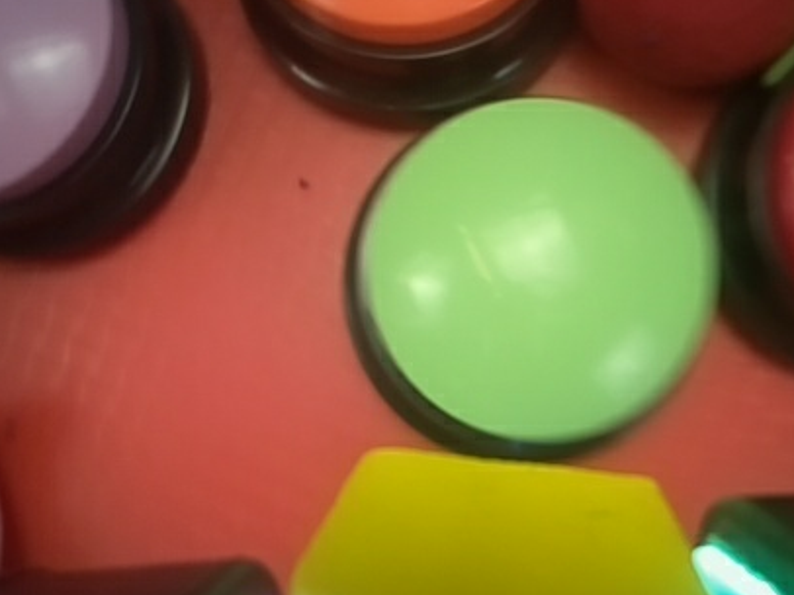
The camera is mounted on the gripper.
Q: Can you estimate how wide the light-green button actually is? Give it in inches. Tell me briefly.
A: I'd say 2.9 inches.
